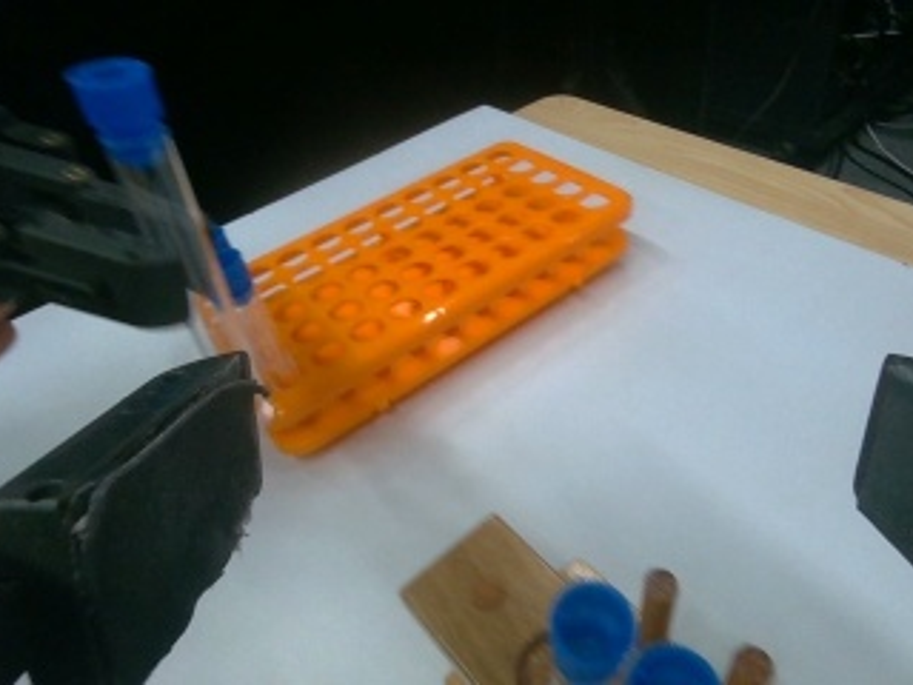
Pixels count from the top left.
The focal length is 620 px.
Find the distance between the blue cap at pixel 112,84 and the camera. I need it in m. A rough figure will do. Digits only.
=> 0.13
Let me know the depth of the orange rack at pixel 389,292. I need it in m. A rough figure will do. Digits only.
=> 0.33
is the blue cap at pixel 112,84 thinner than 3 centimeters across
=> yes
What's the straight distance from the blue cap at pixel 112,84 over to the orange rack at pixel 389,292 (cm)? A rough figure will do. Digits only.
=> 20
